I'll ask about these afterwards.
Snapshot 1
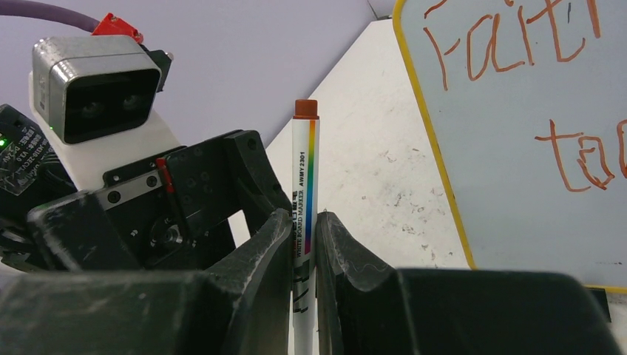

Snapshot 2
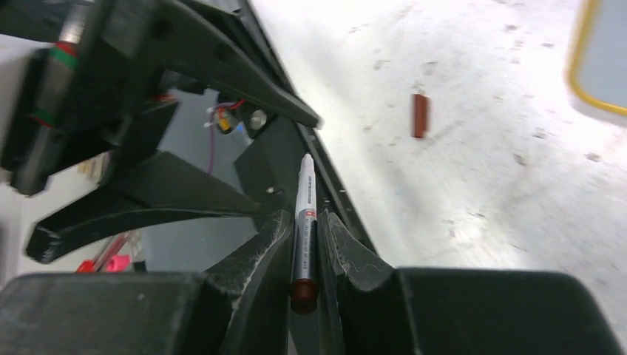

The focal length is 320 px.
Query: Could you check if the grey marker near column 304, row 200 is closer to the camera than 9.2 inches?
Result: Yes.
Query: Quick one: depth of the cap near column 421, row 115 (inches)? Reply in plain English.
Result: Seen from the camera, the cap near column 421, row 115 lies at a depth of 12.2 inches.
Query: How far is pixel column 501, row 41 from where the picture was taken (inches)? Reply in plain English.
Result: Pixel column 501, row 41 lies at roughly 10.7 inches from the camera.
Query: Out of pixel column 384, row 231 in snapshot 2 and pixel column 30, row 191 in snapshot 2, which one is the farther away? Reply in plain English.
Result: Ranking pixel column 384, row 231 in snapshot 2 and pixel column 30, row 191 in snapshot 2 by depth, the farther comes out as pixel column 384, row 231 in snapshot 2.
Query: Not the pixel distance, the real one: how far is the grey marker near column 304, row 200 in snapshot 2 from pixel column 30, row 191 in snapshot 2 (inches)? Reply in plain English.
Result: A straight line from the grey marker near column 304, row 200 in snapshot 2 to pixel column 30, row 191 in snapshot 2 would be 4.4 inches long.
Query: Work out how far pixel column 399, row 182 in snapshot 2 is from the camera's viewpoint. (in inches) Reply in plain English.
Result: The z-distance from the camera to pixel column 399, row 182 in snapshot 2 is 12.8 inches.
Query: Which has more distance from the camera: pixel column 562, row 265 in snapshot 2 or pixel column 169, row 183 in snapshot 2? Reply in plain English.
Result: When pixel column 169, row 183 in snapshot 2 and pixel column 562, row 265 in snapshot 2 are compared by camera distance, the farther is pixel column 562, row 265 in snapshot 2.
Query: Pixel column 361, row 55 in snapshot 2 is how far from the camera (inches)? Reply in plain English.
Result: Pixel column 361, row 55 in snapshot 2 lies at roughly 14.5 inches from the camera.
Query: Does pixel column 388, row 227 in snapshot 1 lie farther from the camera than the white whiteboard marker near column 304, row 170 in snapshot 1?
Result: Yes.
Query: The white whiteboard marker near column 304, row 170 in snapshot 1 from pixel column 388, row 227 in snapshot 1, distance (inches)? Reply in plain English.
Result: As the crow flies, the white whiteboard marker near column 304, row 170 in snapshot 1 to pixel column 388, row 227 in snapshot 1 is 13.6 inches.
